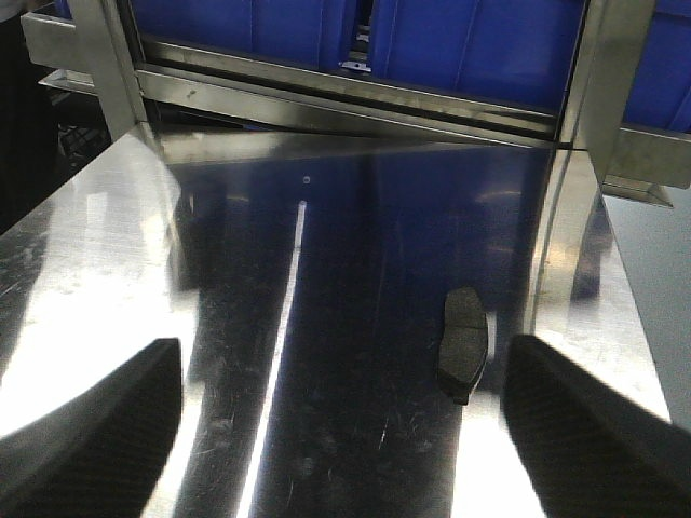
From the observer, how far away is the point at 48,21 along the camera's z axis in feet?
2.481

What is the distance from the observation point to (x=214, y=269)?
0.501m

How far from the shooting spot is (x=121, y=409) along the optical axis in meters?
0.090

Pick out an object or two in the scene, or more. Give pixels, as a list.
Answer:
- shiny mirror-like steel table (130, 248)

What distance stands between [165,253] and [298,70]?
1.102ft

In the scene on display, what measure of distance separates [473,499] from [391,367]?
108 millimetres

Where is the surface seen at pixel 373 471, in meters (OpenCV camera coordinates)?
(0.017, 0.146, 0.340)

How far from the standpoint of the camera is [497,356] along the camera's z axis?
0.410m

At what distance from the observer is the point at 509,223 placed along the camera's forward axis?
551mm

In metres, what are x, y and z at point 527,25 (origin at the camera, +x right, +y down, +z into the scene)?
(0.229, -0.273, 0.679)

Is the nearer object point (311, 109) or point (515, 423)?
point (515, 423)

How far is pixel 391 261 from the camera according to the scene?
50.6 cm

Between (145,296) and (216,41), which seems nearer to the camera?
(145,296)

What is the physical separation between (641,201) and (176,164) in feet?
2.073

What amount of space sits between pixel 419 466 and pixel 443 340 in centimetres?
9.9

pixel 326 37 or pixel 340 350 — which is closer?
pixel 340 350

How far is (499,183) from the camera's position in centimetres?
61.1

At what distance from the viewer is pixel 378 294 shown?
47.0cm
